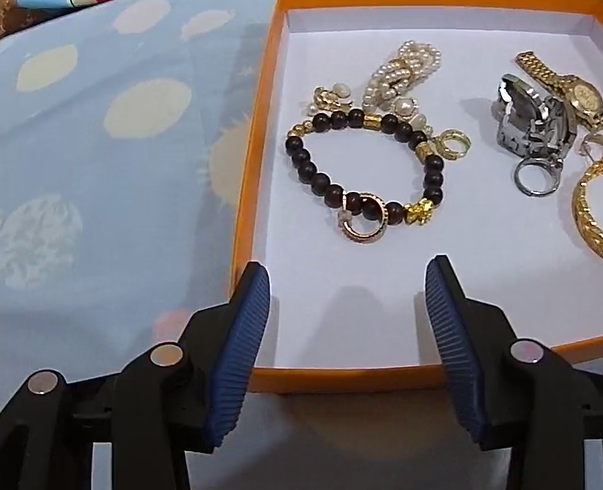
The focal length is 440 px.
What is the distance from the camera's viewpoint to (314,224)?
16.8 cm

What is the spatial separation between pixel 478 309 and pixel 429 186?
0.08m

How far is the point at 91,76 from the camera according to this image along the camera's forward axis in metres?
0.24

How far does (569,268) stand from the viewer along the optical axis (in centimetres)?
14.4

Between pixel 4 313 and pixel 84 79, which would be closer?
pixel 4 313

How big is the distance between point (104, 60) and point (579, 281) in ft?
0.95

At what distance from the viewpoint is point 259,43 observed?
0.24 metres

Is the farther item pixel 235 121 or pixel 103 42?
pixel 103 42

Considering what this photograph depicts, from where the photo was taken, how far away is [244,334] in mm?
101

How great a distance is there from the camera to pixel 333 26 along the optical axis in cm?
24.0

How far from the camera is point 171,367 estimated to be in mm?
81

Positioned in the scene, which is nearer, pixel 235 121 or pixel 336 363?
pixel 336 363

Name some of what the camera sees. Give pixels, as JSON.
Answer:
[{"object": "box", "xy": [266, 94]}]

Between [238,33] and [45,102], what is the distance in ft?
0.44

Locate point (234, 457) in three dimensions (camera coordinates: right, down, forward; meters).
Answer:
(-0.022, 0.067, 0.125)

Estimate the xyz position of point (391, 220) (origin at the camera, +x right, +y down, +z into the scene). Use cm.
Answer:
(3.4, -0.9, 16.3)

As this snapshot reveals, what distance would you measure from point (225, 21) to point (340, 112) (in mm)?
128

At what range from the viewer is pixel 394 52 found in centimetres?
22.3
